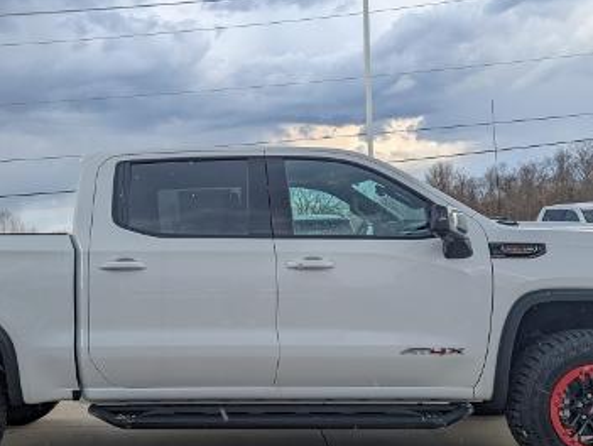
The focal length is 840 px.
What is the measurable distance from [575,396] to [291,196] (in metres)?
1.99

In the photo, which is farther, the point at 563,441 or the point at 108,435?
the point at 108,435

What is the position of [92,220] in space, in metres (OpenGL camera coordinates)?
(-1.22, 0.02, -4.92)

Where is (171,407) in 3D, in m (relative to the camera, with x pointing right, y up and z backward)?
(-0.74, -1.09, -4.87)

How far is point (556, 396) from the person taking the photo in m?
4.93

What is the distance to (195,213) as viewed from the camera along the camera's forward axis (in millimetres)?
5004

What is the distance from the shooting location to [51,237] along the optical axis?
483cm

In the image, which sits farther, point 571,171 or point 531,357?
point 571,171

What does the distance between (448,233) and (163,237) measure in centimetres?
163

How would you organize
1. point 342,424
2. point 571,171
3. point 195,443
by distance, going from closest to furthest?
point 342,424 → point 195,443 → point 571,171

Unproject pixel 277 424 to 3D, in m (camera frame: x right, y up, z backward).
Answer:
(-0.11, -1.15, -4.75)

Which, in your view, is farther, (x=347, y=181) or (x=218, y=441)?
(x=218, y=441)

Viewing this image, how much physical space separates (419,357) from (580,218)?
1202 centimetres

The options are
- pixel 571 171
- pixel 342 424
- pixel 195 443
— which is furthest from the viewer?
pixel 571 171

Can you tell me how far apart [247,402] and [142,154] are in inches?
64.7

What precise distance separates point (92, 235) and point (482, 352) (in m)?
2.36

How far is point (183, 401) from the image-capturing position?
4879 millimetres

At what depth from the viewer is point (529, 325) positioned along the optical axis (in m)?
5.26

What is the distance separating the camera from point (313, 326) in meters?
4.84

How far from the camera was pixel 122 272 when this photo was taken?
15.6 ft

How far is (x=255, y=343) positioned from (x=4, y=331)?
147cm

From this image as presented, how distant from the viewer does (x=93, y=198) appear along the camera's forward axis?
196 inches

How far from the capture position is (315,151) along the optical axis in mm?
5175
